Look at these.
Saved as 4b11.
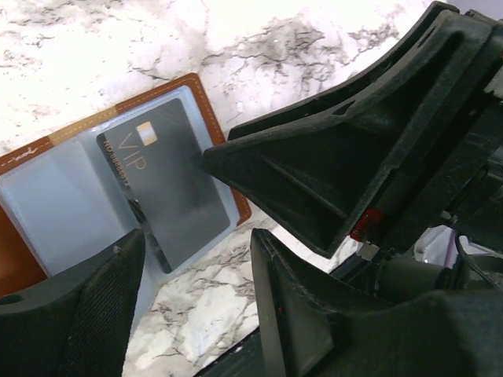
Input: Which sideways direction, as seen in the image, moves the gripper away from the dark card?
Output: Right.
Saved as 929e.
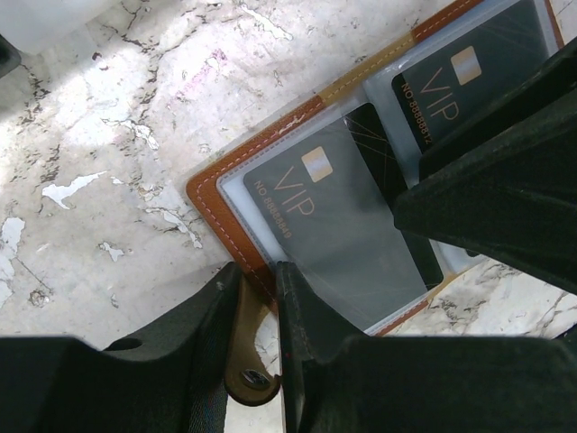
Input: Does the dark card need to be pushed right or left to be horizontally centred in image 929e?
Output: Left.
